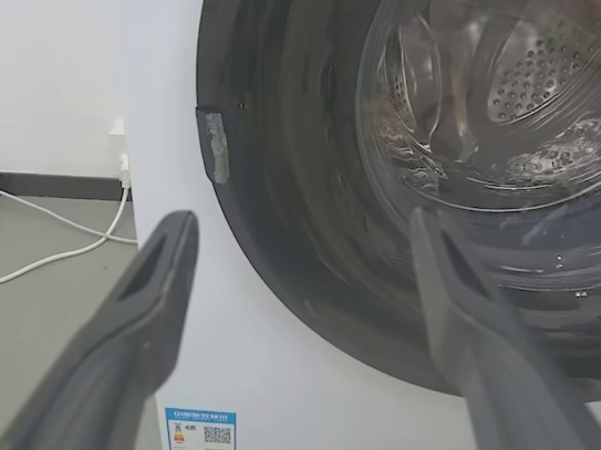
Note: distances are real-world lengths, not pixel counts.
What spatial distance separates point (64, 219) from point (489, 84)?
918 mm

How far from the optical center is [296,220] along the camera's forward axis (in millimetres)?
380

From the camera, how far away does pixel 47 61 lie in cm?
96.0

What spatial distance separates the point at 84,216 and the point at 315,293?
0.82 m

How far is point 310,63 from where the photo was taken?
0.33 meters

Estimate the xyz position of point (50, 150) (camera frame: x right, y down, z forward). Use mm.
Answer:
(-492, -147, 1073)

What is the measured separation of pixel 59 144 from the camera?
106.3 centimetres

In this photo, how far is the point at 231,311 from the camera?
46.9 centimetres

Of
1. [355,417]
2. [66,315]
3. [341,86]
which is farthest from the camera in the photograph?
[66,315]

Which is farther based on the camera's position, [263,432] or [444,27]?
[263,432]

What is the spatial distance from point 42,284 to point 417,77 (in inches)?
30.65

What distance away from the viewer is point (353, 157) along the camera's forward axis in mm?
374

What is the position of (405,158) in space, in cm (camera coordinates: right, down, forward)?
(8.0, -5.1, 40.9)

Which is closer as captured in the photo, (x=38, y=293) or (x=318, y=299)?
(x=318, y=299)

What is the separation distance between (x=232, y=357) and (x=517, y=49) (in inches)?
13.86

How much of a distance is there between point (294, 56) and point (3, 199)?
102.7cm

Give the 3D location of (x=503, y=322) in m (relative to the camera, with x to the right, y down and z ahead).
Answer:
(0.027, 0.013, 0.072)

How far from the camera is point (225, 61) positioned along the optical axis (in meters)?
0.32

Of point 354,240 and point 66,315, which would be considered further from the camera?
point 66,315

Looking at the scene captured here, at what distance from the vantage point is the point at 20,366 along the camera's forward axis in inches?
30.96

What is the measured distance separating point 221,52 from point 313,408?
364 millimetres

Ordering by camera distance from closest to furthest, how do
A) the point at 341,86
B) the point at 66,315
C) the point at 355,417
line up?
the point at 341,86
the point at 355,417
the point at 66,315

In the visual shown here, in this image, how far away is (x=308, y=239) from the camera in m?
0.39
